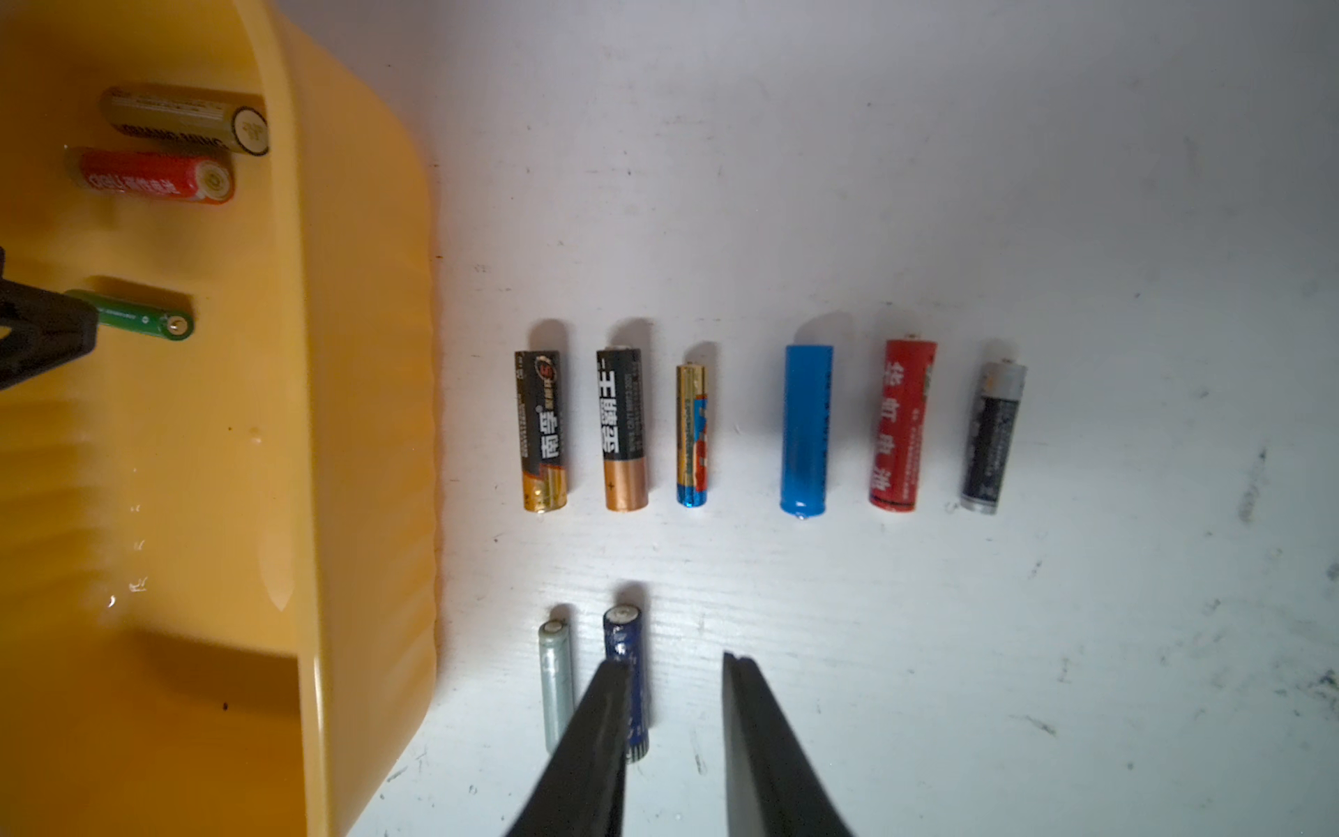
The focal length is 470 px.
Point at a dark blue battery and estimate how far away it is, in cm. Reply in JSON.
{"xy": [806, 358], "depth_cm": 13.6}
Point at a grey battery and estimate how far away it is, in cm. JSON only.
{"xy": [1001, 376], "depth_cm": 13.5}
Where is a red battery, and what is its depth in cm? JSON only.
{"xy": [909, 356], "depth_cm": 13.2}
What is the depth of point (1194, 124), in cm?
12.8
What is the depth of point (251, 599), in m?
0.179
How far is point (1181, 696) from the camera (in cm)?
14.7
